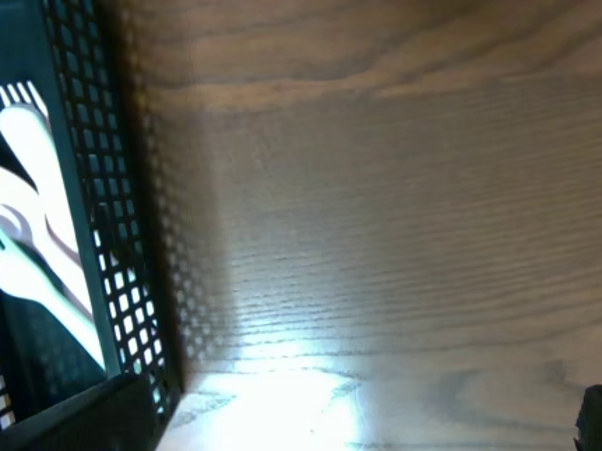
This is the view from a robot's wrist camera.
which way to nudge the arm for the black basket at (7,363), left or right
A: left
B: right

A

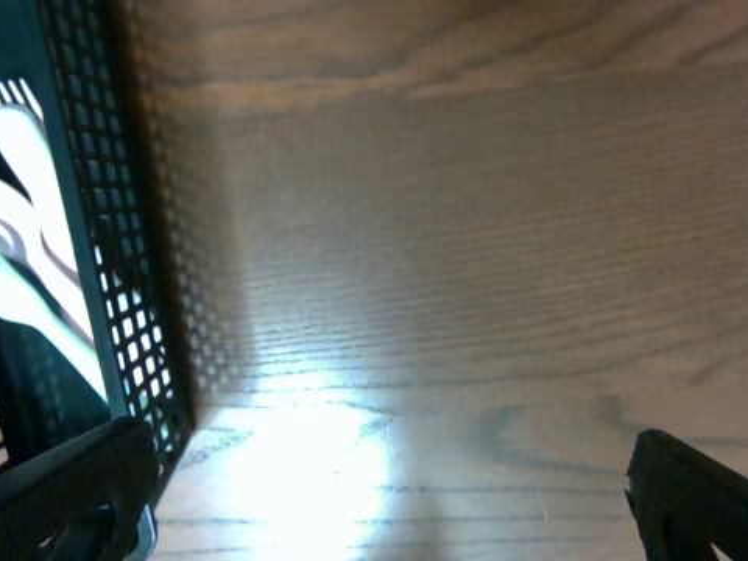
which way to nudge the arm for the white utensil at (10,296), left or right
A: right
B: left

B

